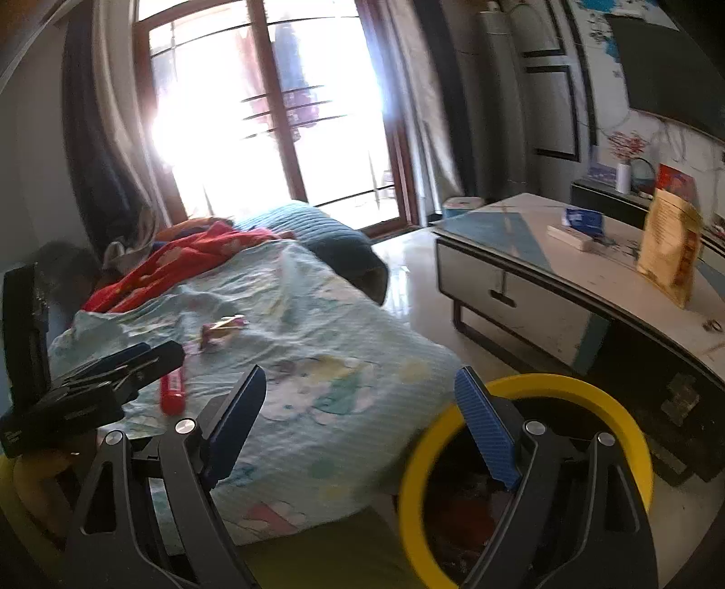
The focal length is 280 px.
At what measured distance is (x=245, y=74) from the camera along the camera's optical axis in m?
1.24

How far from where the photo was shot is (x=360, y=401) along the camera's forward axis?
237mm

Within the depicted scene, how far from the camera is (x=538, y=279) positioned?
0.61 metres

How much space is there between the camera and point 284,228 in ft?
3.50

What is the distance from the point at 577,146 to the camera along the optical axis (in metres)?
1.40

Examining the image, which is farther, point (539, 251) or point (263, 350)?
point (539, 251)

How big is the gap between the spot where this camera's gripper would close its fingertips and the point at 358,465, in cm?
13.2

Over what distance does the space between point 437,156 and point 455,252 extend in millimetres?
1213

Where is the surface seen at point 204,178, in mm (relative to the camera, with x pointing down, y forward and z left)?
(-753, 1441, 986)

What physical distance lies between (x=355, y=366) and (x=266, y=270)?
13.03 inches

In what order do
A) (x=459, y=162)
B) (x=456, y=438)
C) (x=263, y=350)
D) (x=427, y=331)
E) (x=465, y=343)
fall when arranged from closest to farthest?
(x=456, y=438)
(x=263, y=350)
(x=465, y=343)
(x=427, y=331)
(x=459, y=162)

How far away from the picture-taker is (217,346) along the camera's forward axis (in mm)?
342

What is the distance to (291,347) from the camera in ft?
1.01

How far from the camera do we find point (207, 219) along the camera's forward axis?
1304 millimetres

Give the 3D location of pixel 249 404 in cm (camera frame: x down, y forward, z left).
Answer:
(4.0, 9.4, 4.2)

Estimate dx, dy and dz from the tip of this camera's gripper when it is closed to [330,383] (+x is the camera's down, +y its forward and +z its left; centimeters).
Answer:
(4.6, 13.0, 3.1)

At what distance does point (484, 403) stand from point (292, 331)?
0.29 meters

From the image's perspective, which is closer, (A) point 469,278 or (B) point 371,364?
(B) point 371,364

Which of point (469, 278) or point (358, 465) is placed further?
point (469, 278)

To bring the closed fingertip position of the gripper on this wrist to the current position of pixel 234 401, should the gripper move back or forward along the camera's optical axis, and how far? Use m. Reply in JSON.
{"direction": "back", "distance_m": 0.043}

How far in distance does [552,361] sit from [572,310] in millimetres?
256

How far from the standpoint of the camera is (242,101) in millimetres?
1324

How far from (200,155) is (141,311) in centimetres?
137.7

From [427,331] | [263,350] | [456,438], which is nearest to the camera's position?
[456,438]

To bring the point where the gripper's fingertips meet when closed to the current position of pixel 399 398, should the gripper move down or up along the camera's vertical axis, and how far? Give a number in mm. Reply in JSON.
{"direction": "down", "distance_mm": 53}

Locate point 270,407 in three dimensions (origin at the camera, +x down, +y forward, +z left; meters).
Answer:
(0.105, 0.242, 0.086)

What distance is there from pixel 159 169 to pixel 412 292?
1.69 metres
